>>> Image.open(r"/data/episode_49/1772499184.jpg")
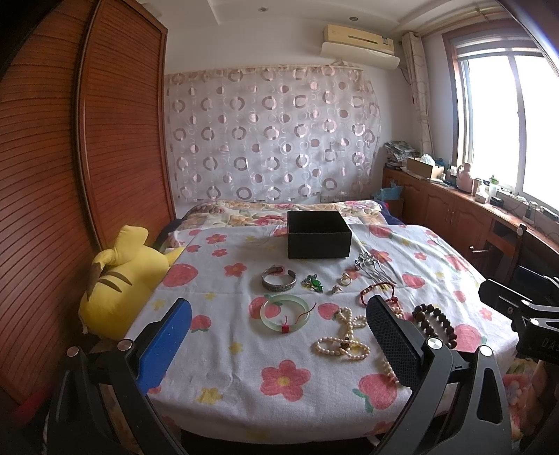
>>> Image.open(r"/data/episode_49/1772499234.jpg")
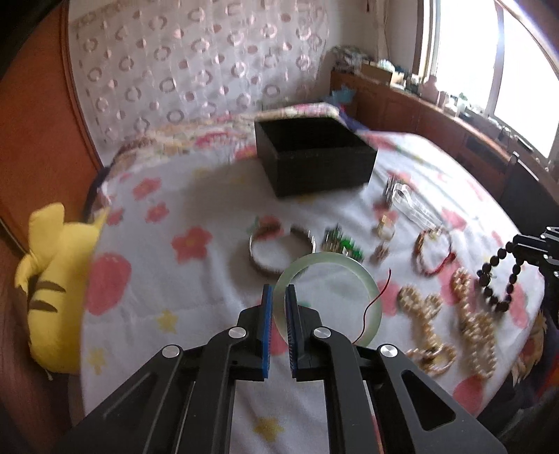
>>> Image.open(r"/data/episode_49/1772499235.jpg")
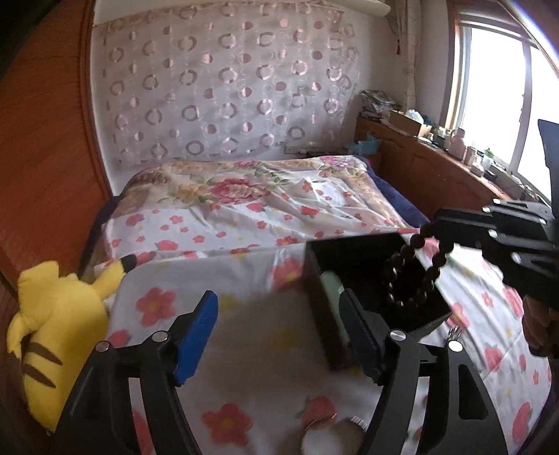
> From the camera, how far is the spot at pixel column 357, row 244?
About 0.24 m
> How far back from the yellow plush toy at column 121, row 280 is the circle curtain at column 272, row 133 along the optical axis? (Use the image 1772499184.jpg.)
About 1.49 m
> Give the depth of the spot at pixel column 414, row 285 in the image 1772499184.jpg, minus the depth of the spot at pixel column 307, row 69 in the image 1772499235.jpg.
-1.09 m
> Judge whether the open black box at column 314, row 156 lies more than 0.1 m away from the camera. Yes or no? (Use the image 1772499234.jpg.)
Yes
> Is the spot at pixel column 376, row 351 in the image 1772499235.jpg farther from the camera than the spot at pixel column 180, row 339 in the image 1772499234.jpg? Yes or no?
No
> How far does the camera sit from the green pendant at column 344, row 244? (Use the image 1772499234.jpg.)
About 0.20 m
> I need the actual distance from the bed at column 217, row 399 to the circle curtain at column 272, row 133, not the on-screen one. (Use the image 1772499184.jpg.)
About 2.18 m
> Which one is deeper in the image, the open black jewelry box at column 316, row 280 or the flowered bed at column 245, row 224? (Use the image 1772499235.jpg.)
The flowered bed
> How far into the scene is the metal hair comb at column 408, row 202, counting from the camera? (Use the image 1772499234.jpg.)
About 0.25 m
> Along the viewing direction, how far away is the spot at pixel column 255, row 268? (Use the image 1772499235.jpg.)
About 0.27 m
